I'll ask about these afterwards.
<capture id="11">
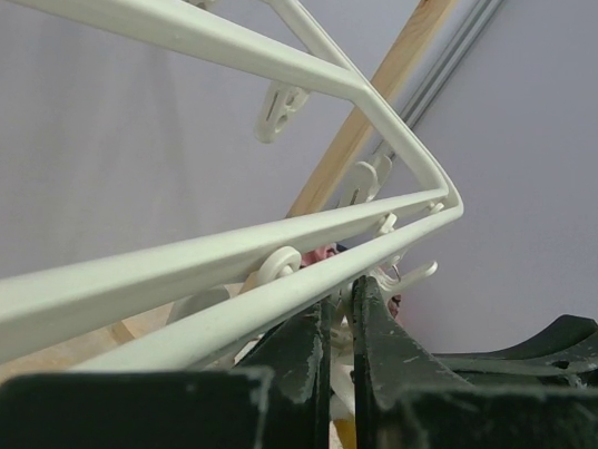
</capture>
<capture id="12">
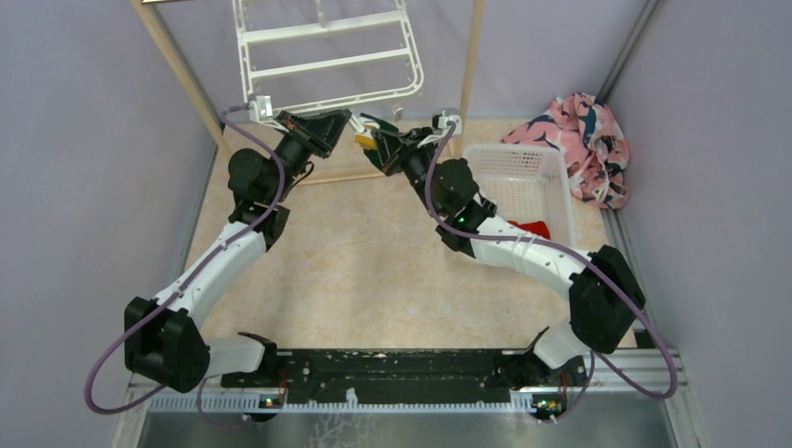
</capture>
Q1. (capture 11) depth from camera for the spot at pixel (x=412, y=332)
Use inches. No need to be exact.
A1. Roughly 35 inches from the viewpoint.

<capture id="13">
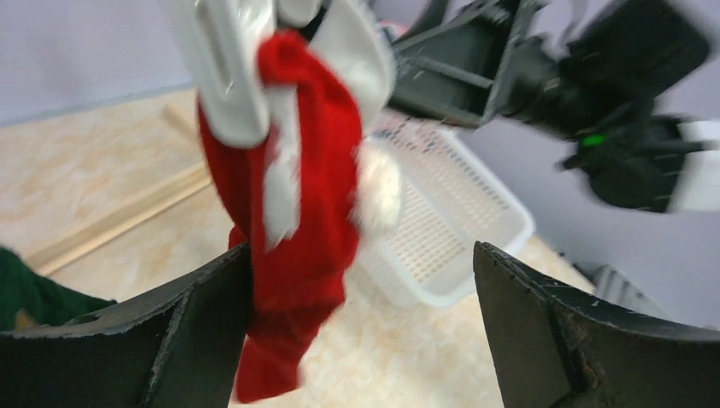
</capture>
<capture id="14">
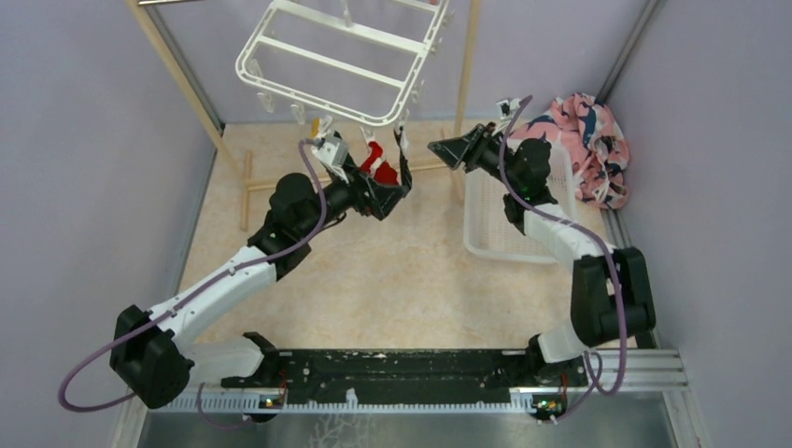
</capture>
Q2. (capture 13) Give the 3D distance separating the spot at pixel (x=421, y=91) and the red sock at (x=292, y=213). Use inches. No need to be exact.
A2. Close to 6 inches.

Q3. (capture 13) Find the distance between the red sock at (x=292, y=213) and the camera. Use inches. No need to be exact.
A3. Its depth is about 3 inches.

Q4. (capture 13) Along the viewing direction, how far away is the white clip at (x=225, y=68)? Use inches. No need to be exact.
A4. 3 inches from the camera.

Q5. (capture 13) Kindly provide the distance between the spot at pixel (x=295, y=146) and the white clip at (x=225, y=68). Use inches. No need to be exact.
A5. Roughly 1 inch.

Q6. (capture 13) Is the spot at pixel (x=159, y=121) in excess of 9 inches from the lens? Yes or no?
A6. yes

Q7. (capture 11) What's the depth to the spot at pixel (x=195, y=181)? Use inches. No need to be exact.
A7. Depth: 27 inches.

